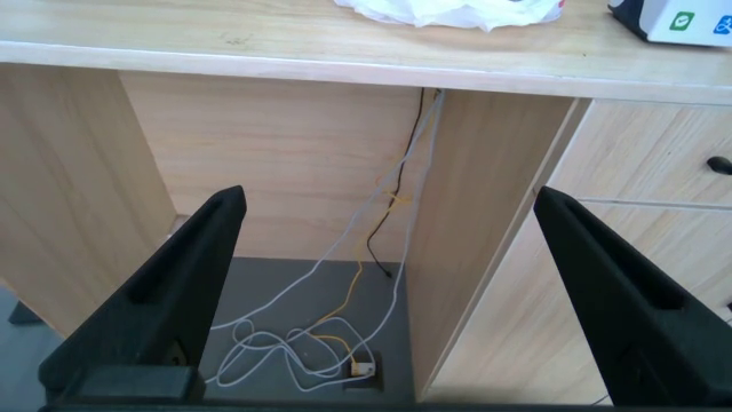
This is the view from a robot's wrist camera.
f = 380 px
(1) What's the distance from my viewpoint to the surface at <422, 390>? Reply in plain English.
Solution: I'd estimate 40.0 in.
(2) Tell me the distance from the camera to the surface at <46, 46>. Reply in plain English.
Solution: About 12.8 in.
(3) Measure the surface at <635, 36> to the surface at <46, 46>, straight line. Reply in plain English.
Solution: About 22.6 in.
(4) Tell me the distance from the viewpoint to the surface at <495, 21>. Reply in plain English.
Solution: Around 14.7 in.
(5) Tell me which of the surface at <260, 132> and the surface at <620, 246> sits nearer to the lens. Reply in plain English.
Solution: The surface at <620, 246>, by the look of it.
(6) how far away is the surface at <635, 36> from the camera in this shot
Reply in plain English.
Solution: Depth: 17.0 in.
